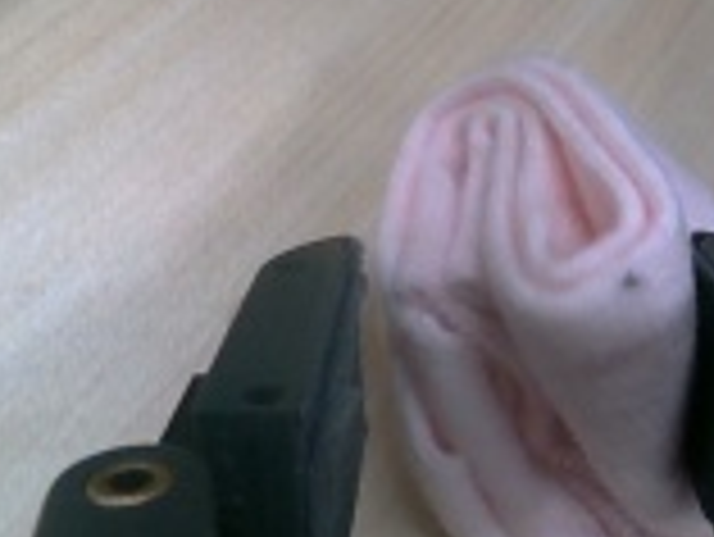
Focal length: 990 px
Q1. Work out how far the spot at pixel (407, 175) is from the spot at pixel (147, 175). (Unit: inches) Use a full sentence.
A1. The Euclidean distance from the spot at pixel (407, 175) to the spot at pixel (147, 175) measures 1.6 inches.

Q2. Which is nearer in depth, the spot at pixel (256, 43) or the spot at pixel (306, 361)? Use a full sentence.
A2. Measured from the camera, the closer of the spot at pixel (256, 43) and the spot at pixel (306, 361) is the spot at pixel (306, 361).

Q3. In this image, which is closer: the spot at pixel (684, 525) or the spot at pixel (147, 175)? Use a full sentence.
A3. Depth-wise, of the spot at pixel (684, 525) and the spot at pixel (147, 175), the nearer is the spot at pixel (684, 525).

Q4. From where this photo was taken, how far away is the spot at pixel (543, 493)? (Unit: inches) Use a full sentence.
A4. The spot at pixel (543, 493) is at a depth of 3.8 inches.

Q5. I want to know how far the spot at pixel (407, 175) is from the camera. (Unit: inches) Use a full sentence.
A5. In this image, the depth of the spot at pixel (407, 175) is roughly 3.8 inches.

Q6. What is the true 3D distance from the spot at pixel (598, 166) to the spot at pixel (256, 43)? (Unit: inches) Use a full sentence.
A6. The direct distance between the spot at pixel (598, 166) and the spot at pixel (256, 43) works out to 2.6 inches.

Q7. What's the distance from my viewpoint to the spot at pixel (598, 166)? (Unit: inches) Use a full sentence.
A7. In this image, the depth of the spot at pixel (598, 166) is roughly 3.5 inches.

